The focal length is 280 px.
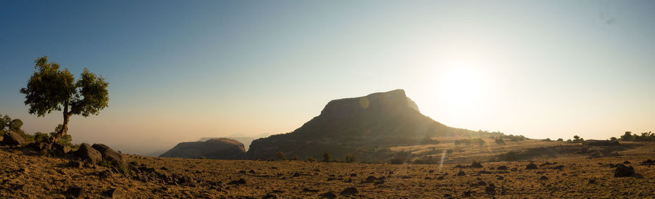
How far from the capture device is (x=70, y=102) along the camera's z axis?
20.8 metres

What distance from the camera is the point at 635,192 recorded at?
12961mm

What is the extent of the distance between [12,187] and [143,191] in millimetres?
4198

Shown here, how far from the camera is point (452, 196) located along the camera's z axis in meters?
15.3

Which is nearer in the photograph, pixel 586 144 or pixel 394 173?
pixel 394 173

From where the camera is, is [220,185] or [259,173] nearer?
[220,185]

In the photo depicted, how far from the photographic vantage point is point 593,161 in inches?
1036

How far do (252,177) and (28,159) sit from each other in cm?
1318

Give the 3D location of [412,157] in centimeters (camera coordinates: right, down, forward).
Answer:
(1796, 1241, 5922)

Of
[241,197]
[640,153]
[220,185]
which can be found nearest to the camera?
[241,197]

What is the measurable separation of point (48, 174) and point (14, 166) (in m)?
1.77

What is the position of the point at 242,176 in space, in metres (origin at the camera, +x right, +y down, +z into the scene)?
(-7.08, 6.47, 23.33)

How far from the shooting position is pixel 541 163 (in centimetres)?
2966

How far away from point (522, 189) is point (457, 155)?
3831 cm

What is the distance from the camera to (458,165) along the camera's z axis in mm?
30969

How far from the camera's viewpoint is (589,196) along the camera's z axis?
1323cm

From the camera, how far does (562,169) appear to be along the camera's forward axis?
22719 millimetres

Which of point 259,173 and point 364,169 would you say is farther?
point 364,169

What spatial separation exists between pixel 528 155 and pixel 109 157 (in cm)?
5321

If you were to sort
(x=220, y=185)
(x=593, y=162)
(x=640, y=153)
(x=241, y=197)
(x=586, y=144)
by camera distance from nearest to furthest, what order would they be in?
(x=241, y=197)
(x=220, y=185)
(x=593, y=162)
(x=640, y=153)
(x=586, y=144)

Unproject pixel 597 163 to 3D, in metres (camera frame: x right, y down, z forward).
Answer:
(23.82, 5.61, 24.62)

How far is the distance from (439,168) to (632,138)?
208ft

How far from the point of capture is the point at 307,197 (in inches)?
611
